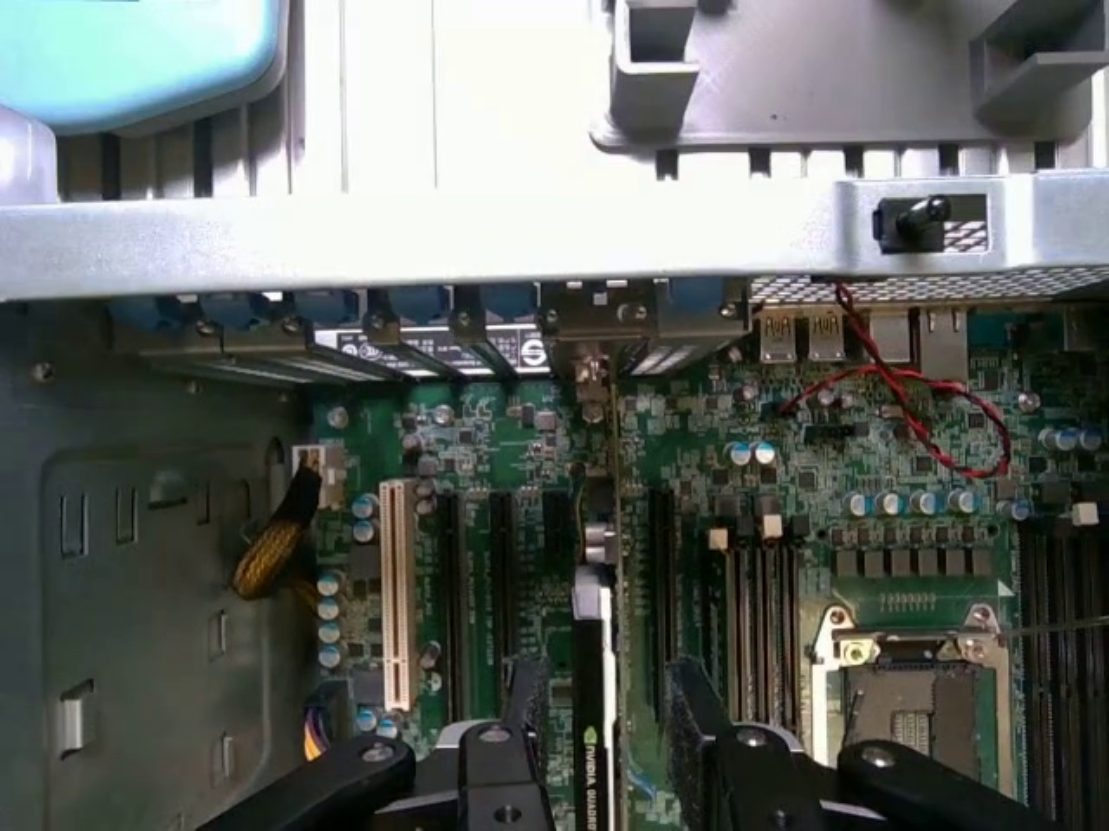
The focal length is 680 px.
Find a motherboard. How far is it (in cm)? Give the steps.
Position in the image: (787, 546)
Endpoints: (318, 609), (1024, 555)
Apparent size = √((1024 - 318)² + (609 - 555)²) = 708 px
Physical size ≈ 27.5 cm
Depth = focal length × physical size / apparent size = 680 × 27.5 / 708 = 26.4 cm
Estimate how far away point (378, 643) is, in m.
0.269
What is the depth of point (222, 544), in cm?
21.5
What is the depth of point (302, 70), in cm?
28.8
